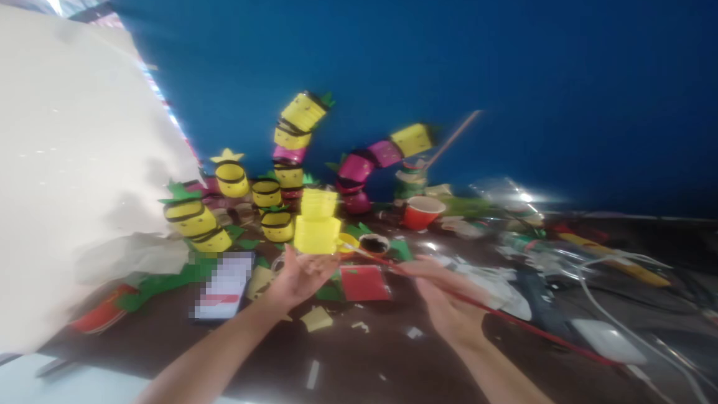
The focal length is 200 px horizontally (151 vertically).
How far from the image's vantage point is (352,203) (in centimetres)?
49.2

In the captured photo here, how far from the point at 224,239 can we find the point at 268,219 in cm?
10.7

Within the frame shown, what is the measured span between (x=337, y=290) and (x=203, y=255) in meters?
0.280

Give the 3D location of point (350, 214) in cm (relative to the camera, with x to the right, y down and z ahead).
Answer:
(-2.3, 4.2, 52.9)

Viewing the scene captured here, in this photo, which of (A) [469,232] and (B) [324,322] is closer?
(B) [324,322]

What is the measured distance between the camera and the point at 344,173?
42.1 cm

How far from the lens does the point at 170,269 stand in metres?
0.285

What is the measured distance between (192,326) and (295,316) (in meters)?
0.162

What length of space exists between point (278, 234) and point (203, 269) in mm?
177

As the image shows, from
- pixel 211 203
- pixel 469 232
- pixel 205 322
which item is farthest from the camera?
pixel 469 232

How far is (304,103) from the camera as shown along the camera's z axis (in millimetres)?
323

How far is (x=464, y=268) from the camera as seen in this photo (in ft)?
1.354

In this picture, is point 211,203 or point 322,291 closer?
point 322,291

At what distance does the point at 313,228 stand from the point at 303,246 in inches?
1.49

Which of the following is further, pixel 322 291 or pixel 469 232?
pixel 469 232

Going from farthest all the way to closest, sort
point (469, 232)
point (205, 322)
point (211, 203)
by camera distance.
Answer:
point (469, 232)
point (211, 203)
point (205, 322)

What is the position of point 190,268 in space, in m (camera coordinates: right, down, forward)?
(-0.317, 0.171, 0.317)

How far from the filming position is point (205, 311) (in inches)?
10.66

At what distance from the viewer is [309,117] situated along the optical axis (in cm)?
34.6

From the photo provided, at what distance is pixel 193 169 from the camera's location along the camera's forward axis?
0.409 metres

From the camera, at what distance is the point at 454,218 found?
0.559 m

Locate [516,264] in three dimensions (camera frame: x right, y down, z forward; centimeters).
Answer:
(28.4, 15.6, 45.5)

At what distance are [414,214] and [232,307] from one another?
0.416 m
